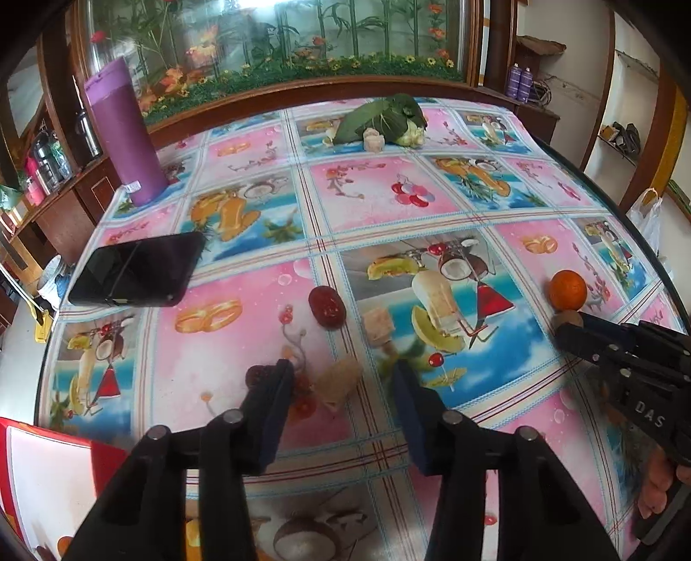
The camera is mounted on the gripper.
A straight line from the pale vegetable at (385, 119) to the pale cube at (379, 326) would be 292 millimeters long.
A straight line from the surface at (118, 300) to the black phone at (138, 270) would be 33 millimeters long.
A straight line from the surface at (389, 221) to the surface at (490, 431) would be 180 millimeters long.
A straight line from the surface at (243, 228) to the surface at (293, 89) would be 979 millimeters long.
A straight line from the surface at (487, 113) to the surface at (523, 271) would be 417 millimeters long.
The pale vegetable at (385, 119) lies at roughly 286 millimeters from the camera.
